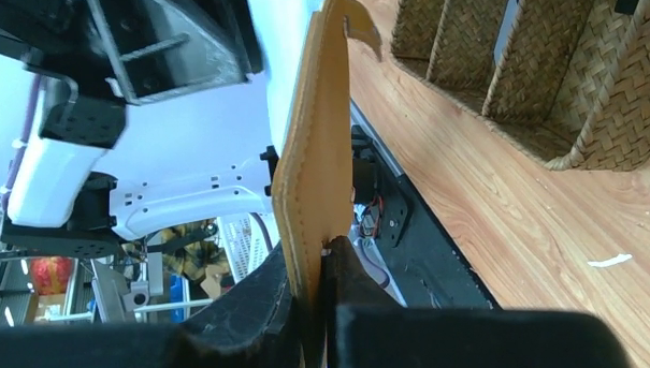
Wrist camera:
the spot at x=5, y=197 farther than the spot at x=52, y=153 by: 8.0 cm.
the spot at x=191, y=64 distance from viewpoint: 21.0 cm.
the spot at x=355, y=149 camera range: 64.5 cm.
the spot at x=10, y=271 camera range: 428.2 cm.
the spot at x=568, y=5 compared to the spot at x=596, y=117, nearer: The spot at x=596, y=117.
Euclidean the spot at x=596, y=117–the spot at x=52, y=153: 41.1 cm.
